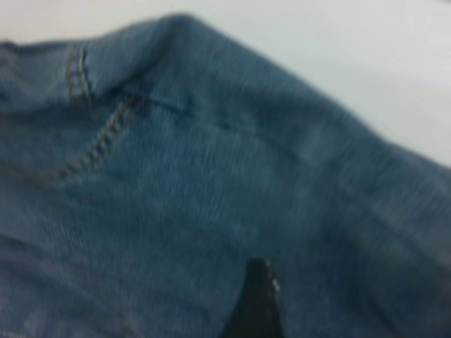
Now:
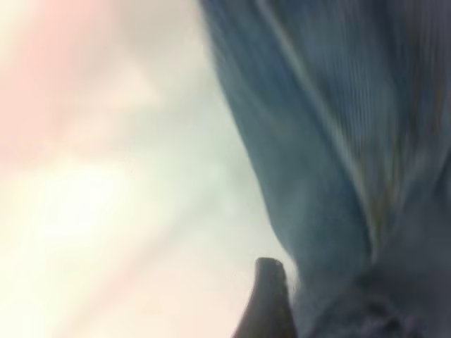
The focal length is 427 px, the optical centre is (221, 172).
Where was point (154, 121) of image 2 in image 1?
out of view
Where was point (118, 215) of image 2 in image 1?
out of view
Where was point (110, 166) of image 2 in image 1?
out of view
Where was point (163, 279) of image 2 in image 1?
out of view
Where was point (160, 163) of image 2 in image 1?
out of view
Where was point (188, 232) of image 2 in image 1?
out of view
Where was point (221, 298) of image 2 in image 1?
out of view
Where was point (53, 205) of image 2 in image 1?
out of view
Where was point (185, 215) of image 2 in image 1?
out of view
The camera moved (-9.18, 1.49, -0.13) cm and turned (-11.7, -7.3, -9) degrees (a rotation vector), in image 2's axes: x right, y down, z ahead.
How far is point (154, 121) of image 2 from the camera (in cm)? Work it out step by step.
In image 1: out of view, so can't triangulate
Depth by eye ≈ 26.2 cm
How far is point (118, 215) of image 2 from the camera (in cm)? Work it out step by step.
In image 1: out of view, so can't triangulate
Depth by eye ≈ 25.1 cm
